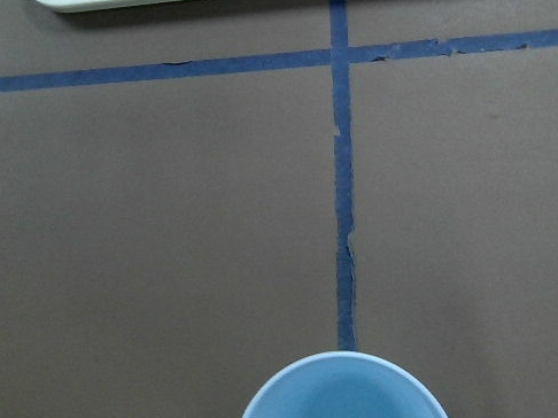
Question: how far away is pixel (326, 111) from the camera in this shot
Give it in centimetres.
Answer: Looks like 29.2 centimetres.

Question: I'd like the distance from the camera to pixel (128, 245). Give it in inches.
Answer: Roughly 11.6 inches.

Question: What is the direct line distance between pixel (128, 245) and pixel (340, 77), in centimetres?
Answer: approx 14.9 centimetres

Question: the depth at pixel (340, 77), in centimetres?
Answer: The depth is 29.5 centimetres.

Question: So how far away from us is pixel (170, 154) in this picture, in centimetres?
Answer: Approximately 30.2 centimetres.

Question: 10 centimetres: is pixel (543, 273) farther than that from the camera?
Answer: Yes

